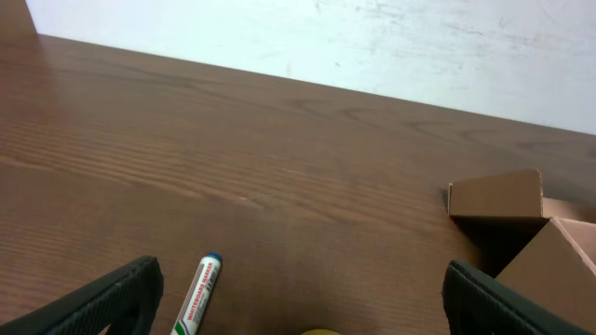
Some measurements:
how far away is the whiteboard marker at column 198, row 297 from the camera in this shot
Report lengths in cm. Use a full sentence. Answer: The whiteboard marker at column 198, row 297 has a depth from the camera of 21.7 cm.
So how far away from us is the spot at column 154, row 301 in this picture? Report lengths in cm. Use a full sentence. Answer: Looking through the camera, the spot at column 154, row 301 is about 9.4 cm away.
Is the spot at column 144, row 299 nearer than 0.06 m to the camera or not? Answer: nope
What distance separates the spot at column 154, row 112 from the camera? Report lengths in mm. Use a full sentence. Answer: The spot at column 154, row 112 sits 428 mm from the camera.
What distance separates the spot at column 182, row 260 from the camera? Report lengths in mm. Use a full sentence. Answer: Measured from the camera, the spot at column 182, row 260 is 254 mm away.
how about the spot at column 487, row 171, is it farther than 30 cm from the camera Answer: yep
